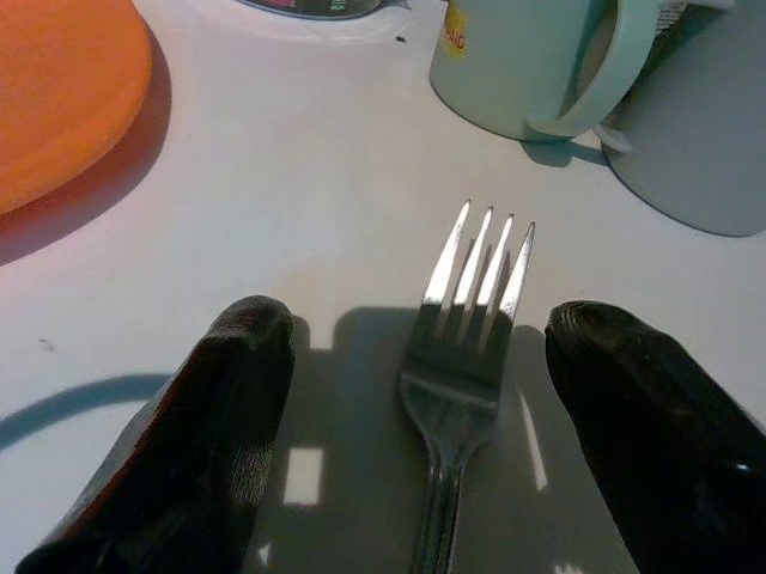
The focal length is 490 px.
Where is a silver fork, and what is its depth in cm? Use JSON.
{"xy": [450, 373], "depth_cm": 12.1}
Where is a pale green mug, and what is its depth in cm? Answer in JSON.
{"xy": [506, 66], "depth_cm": 17.9}
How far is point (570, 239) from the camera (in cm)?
17.0
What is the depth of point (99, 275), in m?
0.120
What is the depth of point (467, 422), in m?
0.112
